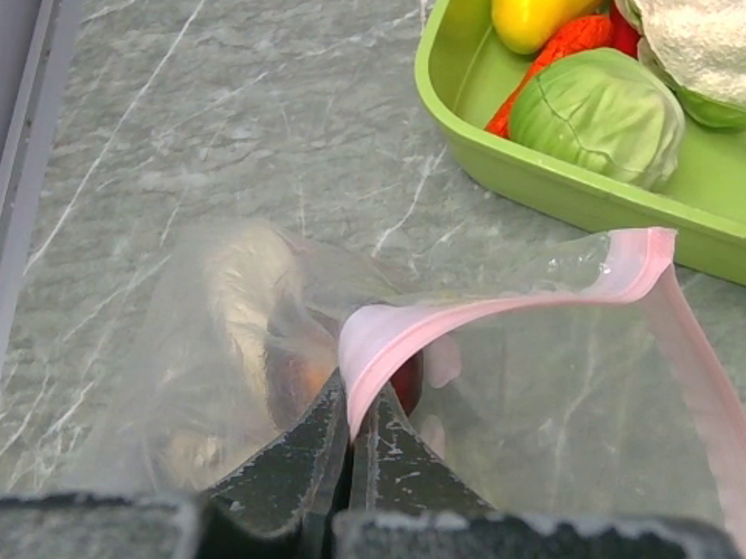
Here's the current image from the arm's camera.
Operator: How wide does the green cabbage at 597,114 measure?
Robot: Best guess: 8.9 cm.
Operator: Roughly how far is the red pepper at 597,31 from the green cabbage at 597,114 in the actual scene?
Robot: Roughly 12.4 cm.
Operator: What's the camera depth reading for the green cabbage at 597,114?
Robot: Close to 35.5 cm.
